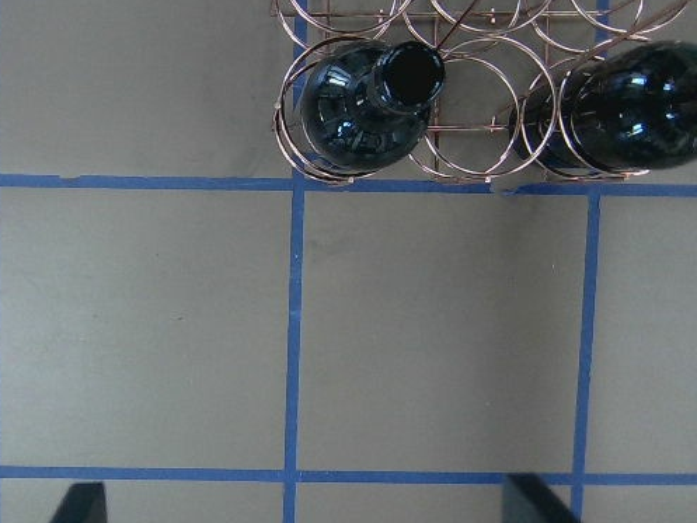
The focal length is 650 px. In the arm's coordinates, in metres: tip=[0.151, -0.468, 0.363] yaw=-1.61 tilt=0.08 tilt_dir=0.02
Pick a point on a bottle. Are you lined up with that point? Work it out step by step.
Bottle: at (368, 128)
Where the gripper would land: (270, 317)
Error right in the image ≈ 0.049 m
Error up in the image ≈ 0.119 m
Image right, in the arm's axes = (cos(yaw), sin(yaw)) = (cos(-1.61), sin(-1.61)) = (-0.039, -0.999)
Image up, in the arm's axes = (-sin(yaw), cos(yaw)) = (0.999, -0.039)
Move = error right × image right + error up × image up = 0.049 × (-0.039, -0.999) + 0.119 × (0.999, -0.039) = (0.117, -0.054) m
Goal = tip + move = (0.151, -0.468) + (0.117, -0.054) = (0.268, -0.522) m
Distance to move = √(0.117² + (-0.054)²) = 0.129 m
Lined up (within 0.02 m)? 0.129 ≥ 0.02, so no
